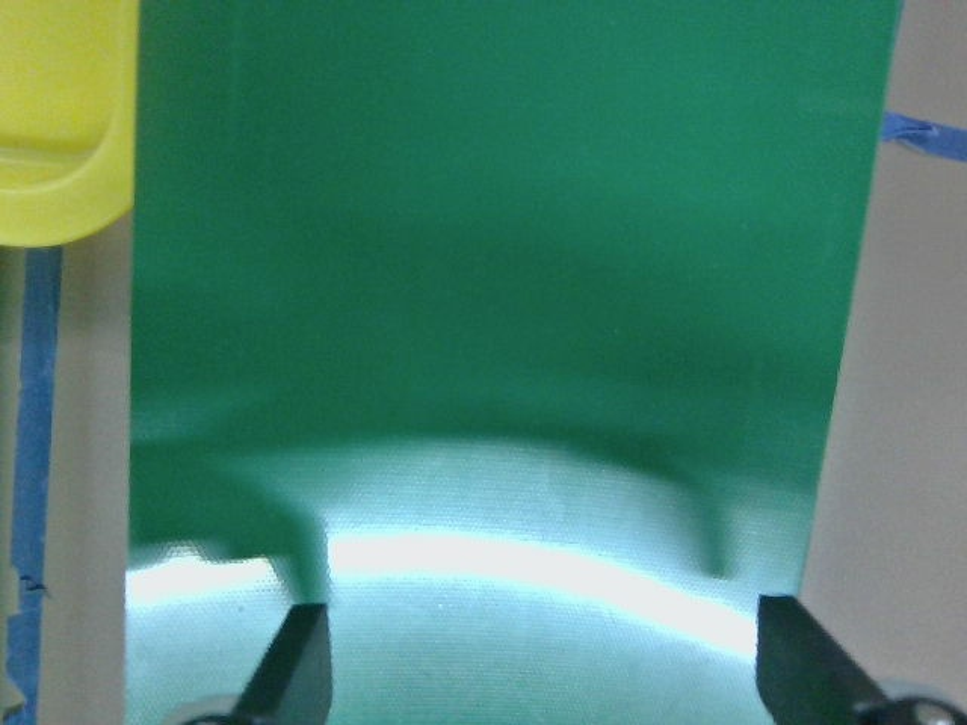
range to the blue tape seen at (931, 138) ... 22cm
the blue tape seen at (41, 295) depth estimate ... 20cm
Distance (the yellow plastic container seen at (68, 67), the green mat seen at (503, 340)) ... 15cm
